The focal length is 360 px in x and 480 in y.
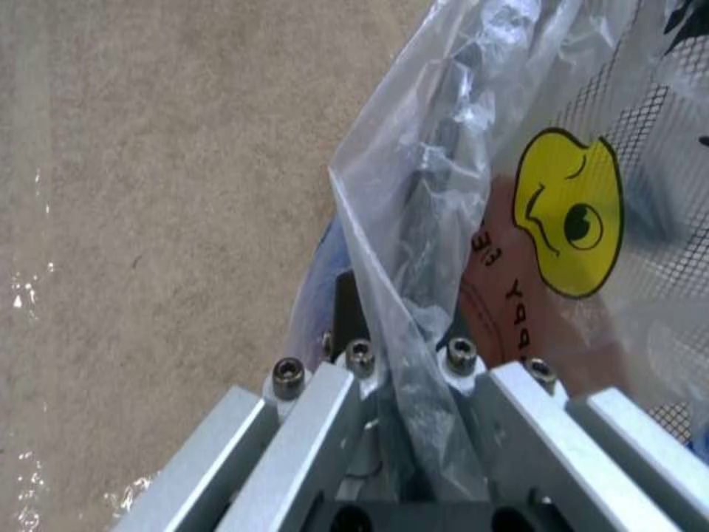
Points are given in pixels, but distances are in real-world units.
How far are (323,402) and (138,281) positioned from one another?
1.389 feet

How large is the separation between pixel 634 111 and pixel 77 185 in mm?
555

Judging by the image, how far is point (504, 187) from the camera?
184 mm

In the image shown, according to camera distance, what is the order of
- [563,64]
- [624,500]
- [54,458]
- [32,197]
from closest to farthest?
[624,500] → [563,64] → [54,458] → [32,197]

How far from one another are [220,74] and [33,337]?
13.72 inches

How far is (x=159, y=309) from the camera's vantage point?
1.365ft

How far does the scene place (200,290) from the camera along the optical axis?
43.1 centimetres

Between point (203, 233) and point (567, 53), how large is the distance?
417 mm

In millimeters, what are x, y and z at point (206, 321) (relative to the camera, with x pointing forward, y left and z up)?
(420, 173, -48)

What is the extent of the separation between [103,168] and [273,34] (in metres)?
0.297

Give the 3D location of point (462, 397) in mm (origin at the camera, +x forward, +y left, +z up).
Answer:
(94, -28, -26)

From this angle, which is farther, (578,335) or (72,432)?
(72,432)

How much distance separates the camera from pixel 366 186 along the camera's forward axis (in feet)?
0.380

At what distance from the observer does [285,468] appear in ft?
0.218

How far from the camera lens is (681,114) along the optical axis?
5.56 inches

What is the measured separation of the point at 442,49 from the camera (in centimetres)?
12.0

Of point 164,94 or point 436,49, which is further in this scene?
point 164,94

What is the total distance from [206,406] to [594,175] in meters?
0.381

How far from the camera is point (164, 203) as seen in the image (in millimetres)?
461

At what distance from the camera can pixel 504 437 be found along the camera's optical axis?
8.3 cm

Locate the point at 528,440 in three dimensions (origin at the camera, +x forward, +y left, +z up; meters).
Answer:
(0.074, -0.036, -0.027)

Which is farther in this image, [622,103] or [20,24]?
[20,24]

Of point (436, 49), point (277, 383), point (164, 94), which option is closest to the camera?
point (277, 383)
